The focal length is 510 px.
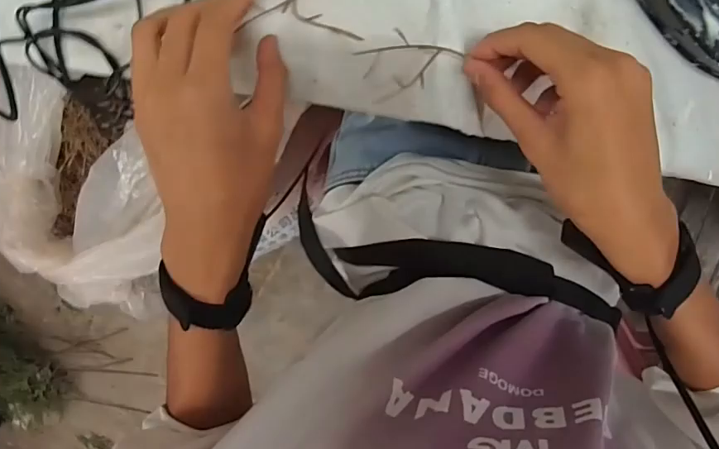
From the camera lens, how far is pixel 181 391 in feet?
1.14

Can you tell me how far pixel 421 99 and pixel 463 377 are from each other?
178 millimetres

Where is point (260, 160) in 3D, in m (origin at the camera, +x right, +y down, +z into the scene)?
(-0.056, -0.036, 0.282)

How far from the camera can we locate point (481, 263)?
39.7 cm

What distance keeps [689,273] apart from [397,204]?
0.24 metres

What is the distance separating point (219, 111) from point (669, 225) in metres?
0.26

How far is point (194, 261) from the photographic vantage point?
0.943ft

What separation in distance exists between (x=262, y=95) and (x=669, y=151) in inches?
11.62

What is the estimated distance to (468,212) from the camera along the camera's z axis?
427mm

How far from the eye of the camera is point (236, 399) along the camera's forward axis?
0.37 metres

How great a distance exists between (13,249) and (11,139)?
0.17 meters

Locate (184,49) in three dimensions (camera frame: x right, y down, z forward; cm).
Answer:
(-9.3, -9.2, 24.9)

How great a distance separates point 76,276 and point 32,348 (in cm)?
111.0

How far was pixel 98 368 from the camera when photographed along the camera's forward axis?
1.47 m

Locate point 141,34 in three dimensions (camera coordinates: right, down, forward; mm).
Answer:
(-124, -107, 257)

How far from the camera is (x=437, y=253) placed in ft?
1.36

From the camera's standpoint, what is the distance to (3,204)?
643mm

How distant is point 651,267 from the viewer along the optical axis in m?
0.26

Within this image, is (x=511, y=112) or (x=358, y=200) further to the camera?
(x=358, y=200)
